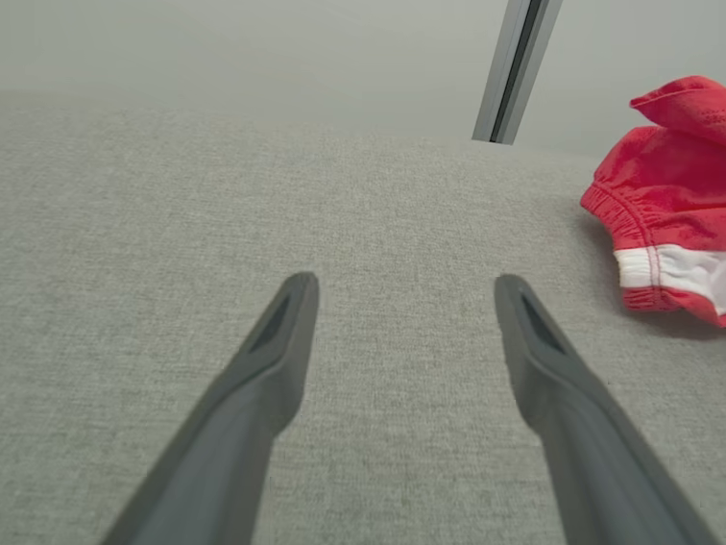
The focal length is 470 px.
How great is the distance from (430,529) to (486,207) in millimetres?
195

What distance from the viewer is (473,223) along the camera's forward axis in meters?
0.270

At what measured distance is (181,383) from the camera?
0.575 feet

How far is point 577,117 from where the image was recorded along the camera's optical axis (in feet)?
2.224

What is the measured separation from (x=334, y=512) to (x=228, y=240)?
138 mm

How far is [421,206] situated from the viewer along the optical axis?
27.8 centimetres

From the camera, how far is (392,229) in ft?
0.841

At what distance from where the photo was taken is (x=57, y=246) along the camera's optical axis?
224mm

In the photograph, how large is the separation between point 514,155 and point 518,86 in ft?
1.194

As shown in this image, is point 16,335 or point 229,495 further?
point 16,335

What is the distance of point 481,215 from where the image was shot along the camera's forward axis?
0.278 metres

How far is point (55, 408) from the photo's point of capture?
165 mm

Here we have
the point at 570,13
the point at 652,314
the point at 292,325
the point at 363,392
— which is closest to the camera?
the point at 292,325

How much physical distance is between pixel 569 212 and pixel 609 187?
0.041m

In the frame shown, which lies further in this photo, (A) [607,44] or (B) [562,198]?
(A) [607,44]

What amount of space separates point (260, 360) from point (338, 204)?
196 mm

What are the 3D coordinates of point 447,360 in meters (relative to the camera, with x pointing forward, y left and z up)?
(0.189, -0.035, -0.036)

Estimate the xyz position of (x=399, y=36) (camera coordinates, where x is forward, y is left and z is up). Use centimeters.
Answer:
(61.0, -4.7, 31.3)

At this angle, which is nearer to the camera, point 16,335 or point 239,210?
point 16,335

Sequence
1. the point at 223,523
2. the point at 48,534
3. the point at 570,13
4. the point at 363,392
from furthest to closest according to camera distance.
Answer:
1. the point at 570,13
2. the point at 363,392
3. the point at 48,534
4. the point at 223,523

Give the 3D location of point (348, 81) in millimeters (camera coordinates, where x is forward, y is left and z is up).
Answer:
(647, 20, 264)

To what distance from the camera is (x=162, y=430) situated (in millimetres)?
162

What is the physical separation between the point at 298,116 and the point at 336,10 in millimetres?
153
